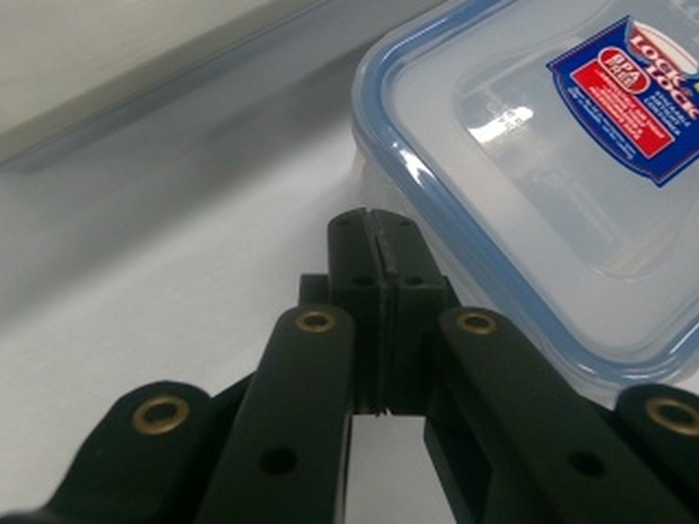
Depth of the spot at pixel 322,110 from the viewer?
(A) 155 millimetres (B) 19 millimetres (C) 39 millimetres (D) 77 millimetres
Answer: (A) 155 millimetres
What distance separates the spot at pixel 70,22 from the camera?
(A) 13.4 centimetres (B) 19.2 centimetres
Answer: (A) 13.4 centimetres
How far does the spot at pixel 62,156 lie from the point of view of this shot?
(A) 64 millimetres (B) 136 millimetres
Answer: (B) 136 millimetres
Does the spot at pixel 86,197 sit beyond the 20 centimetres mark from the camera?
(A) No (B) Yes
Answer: (A) No
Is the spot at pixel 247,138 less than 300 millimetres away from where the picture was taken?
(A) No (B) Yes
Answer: (B) Yes
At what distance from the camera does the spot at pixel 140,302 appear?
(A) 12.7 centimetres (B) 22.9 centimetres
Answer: (A) 12.7 centimetres
